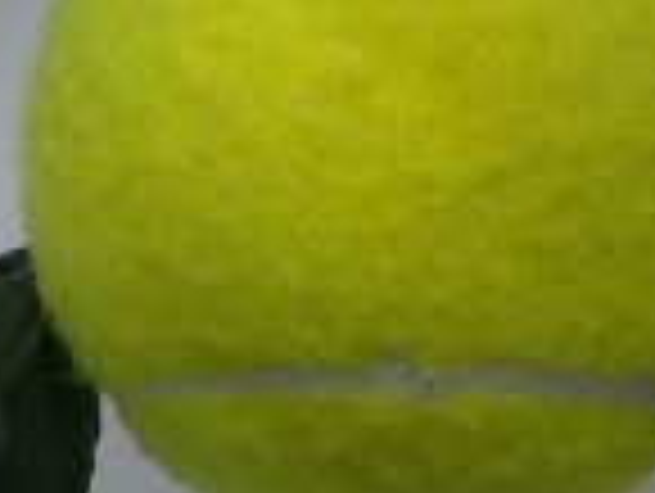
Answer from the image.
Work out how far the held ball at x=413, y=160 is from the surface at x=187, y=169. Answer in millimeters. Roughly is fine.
14 mm.
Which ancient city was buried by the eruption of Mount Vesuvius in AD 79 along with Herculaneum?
Pompeii
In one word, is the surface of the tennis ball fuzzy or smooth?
Fuzzy
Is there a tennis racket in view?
No
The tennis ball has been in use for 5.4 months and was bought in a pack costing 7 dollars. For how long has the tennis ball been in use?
The tennis ball has been in use for 5.4 months.
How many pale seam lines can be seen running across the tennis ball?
One
